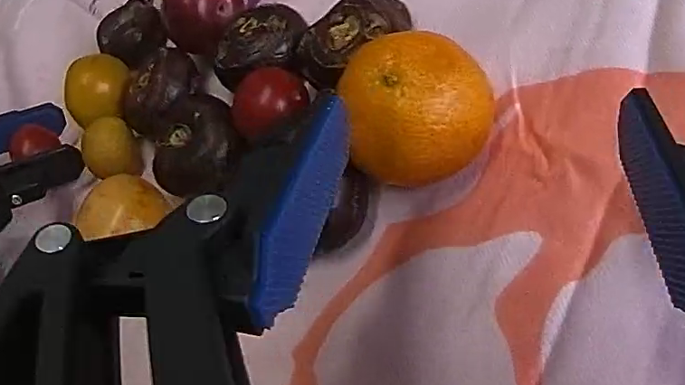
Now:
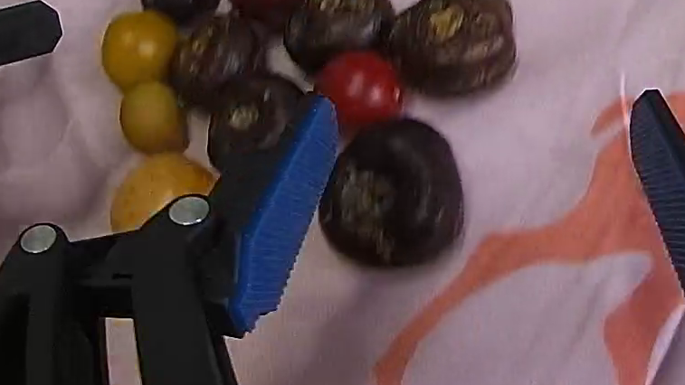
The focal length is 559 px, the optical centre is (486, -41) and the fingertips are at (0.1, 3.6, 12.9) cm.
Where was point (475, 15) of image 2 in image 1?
[370, 22]
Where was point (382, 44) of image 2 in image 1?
[293, 59]
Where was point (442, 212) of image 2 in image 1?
[355, 205]
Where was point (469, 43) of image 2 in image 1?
[364, 49]
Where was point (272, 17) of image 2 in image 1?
[205, 46]
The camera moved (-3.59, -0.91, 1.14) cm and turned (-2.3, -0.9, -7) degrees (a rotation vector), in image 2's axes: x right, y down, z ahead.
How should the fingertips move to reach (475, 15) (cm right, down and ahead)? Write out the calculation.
Same point in image 1: (370, 22)
Lens distortion: small
With the camera's turn undone = (370, 22) rotated by (2.3, 0.9, 7) degrees = (374, -15)
Shift in x = 374 − 475 = -101 px
Pixels from centre = 374 − 486 = -112 px
Depth = (focal length × move right − pixels from centre × move ahead) ÷ shift = (559 × (-3.59) − (-112) × 1.14) ÷ (-101) = (-2006.81 − (-127.68)) ÷ (-101) = -1879.13 ÷ (-101) = 18.6 cm
Right of the camera = (x − centre x) × depth ÷ focal length = (475 − 486) × 18.6 ÷ 559 = -0.4 cm
Down from the camera = (y − centre y) × depth ÷ focal length = (15 − (-41)) × 18.6 ÷ 559 = 1.9 cm
From the fingertips = (right, down, depth) − fingertips = (-0.4, 1.9, 18.6) − (0.1, 3.6, 12.9) = (-0.5, -1.7, 5.7) cm
Between the fingers? no
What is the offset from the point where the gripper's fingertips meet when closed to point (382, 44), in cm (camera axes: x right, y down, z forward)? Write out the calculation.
Same point in image 1: (293, 59)
Lens distortion: too large to triangulate
Estimated depth ≈ 18.7 cm
Right of the camera = (x − centre x) × depth ÷ focal length = (382 − 486) × 18.7 ÷ 559 = -3.5 cm
Down from the camera = (y − centre y) × depth ÷ focal length = (44 − (-41)) × 18.7 ÷ 559 = 2.8 cm
From the fingertips = (right, down, depth) − fingertips = (-3.5, 2.8, 18.7) − (0.1, 3.6, 12.9) = (-3.6, -0.8, 5.8) cm
Between the fingers? no
